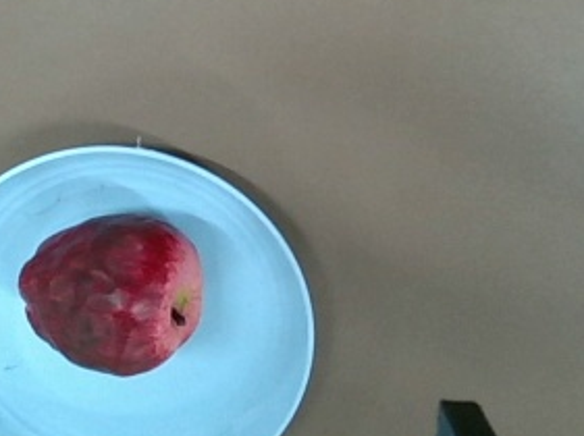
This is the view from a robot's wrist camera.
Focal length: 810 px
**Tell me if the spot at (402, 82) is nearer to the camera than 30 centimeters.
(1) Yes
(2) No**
2

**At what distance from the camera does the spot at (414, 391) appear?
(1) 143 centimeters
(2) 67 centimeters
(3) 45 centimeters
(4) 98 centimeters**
3

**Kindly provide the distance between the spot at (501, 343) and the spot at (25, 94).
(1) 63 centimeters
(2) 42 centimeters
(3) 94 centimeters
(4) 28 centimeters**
4

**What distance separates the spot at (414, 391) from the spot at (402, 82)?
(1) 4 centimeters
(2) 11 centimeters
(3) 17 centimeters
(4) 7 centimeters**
3

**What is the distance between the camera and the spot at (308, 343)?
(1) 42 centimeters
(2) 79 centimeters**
1

